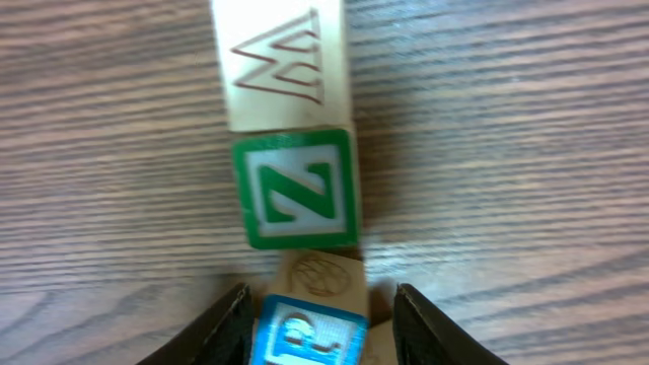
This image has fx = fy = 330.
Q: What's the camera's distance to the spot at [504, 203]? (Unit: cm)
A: 10.9 cm.
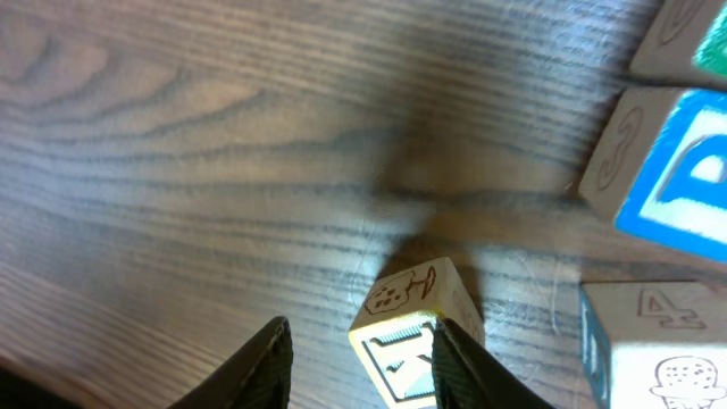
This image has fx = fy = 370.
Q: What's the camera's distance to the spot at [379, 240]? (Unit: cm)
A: 12.8 cm.
